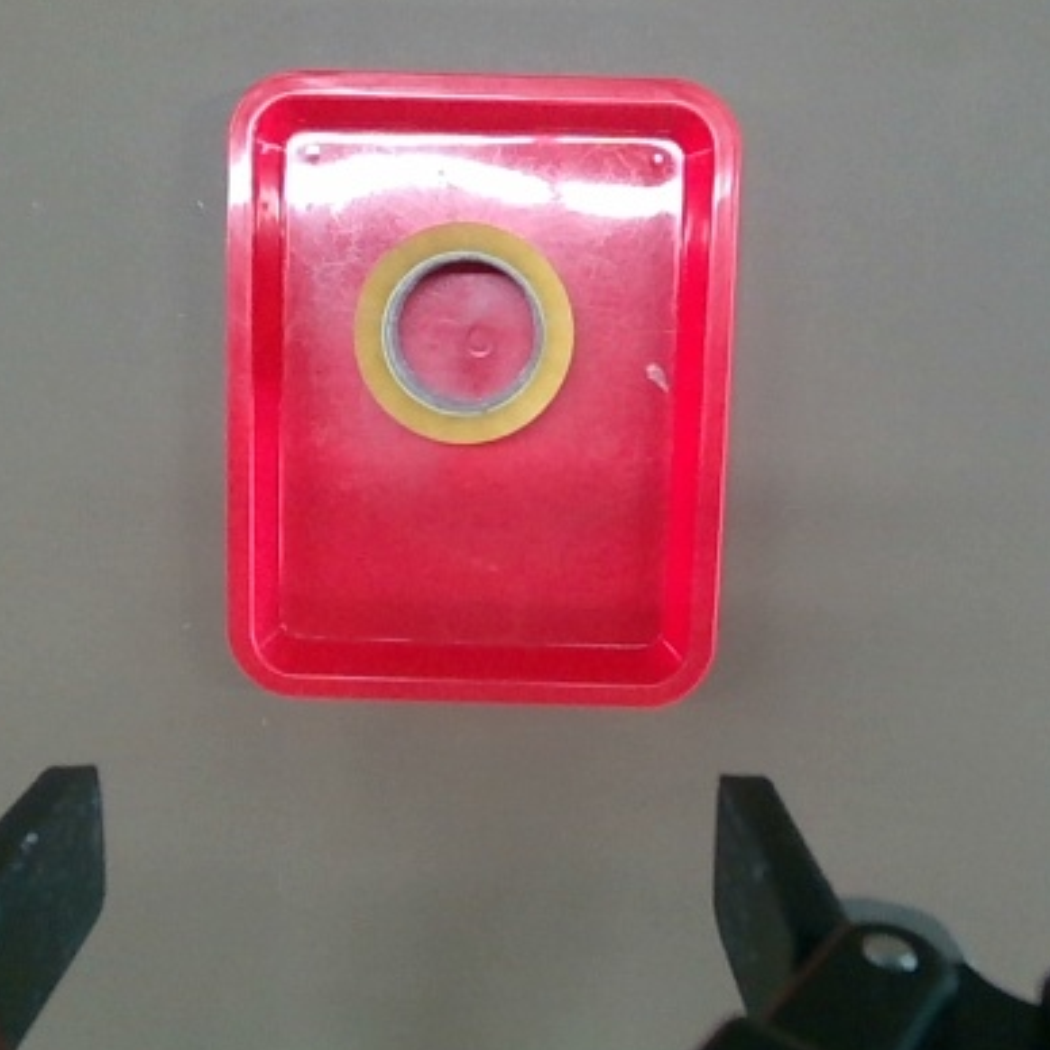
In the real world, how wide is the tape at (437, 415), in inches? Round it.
about 4 inches

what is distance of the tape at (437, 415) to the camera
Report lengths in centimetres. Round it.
about 54 centimetres

